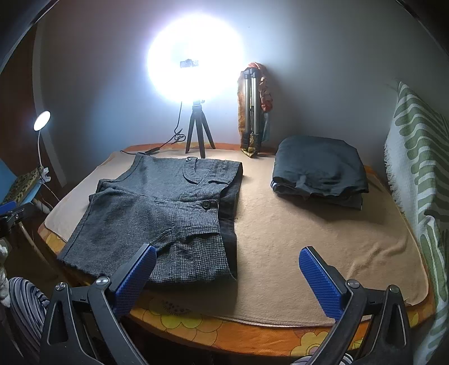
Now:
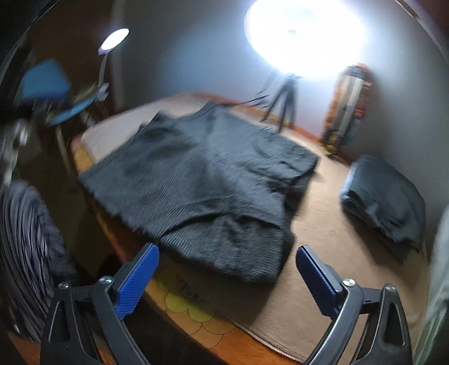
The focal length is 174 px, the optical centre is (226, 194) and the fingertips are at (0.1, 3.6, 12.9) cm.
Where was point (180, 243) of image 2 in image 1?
[152, 274]
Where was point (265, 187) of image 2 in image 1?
[199, 208]
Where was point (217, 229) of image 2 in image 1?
[173, 254]
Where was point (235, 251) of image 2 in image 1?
[191, 263]
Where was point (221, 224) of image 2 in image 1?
[175, 249]
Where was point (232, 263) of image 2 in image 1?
[192, 272]
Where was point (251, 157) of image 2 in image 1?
[183, 189]
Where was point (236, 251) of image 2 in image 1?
[192, 263]
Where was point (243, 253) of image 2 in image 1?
[198, 262]
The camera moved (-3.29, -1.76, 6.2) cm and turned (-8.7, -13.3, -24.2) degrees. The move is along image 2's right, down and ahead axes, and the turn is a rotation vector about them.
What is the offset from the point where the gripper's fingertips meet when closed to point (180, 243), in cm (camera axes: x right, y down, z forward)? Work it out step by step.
Same point in image 1: (152, 274)
Lens distortion: too large to triangulate
Estimated depth ≈ 19.4 cm
Right of the camera ≈ -5.4 cm
Down from the camera ≈ 5.7 cm
From the fingertips = (right, down, depth) - fingertips = (-5.4, 5.7, 19.4) - (0.1, 3.6, 12.9) = (-5.5, 2.1, 6.5) cm
Between the fingers? no
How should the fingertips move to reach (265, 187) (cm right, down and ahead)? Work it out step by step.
Same point in image 1: (199, 208)
Lens distortion: small
With the camera's turn undone = (199, 208) rotated by (8.7, 13.3, 24.2) degrees = (241, 178)
Disparity in x = 241 - 265 = -24 px
Pixels from centre = 241 - 226 = 15 px
Depth = (focal length * move right - pixels from centre * move ahead) / disparity = (174 * (-3.29) - 15 * 6.2) / (-24) = (-572.46 - 93) / (-24) = -665.46 / (-24) = 27.7 cm
Right of the camera = (x - centre x) * depth / focal length = (265 - 226) * 27.7 / 174 = 6.2 cm
Down from the camera = (y - centre y) * depth / focal length = (187 - 194) * 27.7 / 174 = -1.1 cm
From the fingertips = (right, down, depth) - fingertips = (6.2, -1.1, 27.7) - (0.1, 3.6, 12.9) = (6.1, -4.7, 14.8) cm
Between the fingers? no
